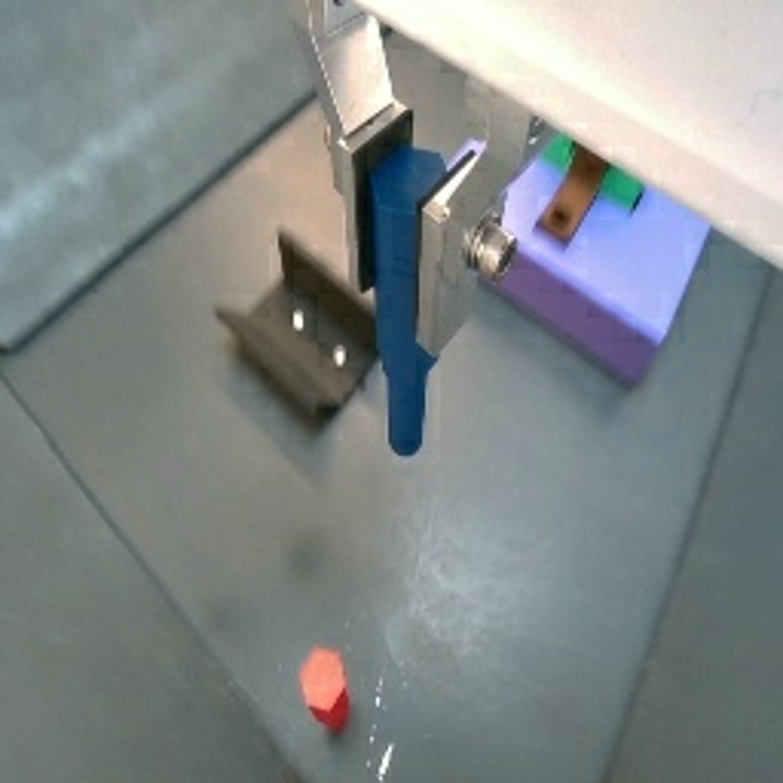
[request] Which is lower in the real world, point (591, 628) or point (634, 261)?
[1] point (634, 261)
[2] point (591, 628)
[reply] 2
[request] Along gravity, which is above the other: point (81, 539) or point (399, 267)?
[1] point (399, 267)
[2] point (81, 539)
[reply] 1
